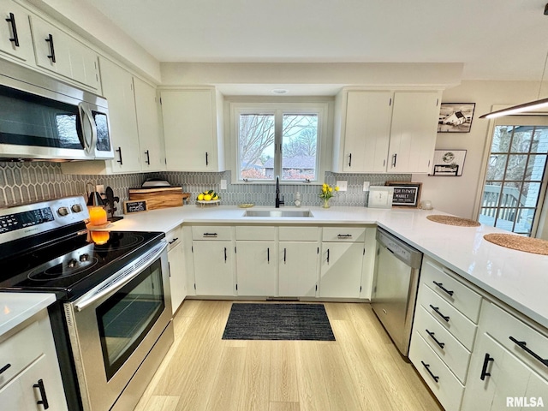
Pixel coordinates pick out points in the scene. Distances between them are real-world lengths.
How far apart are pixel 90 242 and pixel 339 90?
8.46 ft

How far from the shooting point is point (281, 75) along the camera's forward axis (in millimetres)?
2248

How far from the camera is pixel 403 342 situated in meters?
1.71

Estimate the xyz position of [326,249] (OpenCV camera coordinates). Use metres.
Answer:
(0.52, 0.44, 2.25)

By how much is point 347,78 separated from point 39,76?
2.28 m

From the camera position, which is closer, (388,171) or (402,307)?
(402,307)

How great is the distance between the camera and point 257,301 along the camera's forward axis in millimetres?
2416

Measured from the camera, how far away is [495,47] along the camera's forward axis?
188cm

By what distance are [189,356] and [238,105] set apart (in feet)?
8.51

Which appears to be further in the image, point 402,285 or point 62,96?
point 402,285

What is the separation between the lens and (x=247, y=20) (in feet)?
5.19

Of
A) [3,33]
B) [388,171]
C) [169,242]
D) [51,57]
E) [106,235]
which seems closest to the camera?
[3,33]

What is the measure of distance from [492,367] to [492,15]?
6.82 feet

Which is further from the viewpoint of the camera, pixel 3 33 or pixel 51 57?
pixel 51 57

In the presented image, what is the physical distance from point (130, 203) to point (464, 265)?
2.75 m

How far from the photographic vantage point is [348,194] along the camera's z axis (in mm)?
2830

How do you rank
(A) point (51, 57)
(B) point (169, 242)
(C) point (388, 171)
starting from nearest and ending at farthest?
(A) point (51, 57)
(B) point (169, 242)
(C) point (388, 171)

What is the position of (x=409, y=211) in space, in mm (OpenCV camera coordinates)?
(1528, 72, 2553)

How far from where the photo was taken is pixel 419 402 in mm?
1435

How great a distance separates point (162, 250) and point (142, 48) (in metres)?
1.76

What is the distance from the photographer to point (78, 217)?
1.59 meters

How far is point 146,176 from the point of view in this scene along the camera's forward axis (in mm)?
2801

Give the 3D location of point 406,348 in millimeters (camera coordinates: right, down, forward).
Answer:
(986, 1063, 1690)
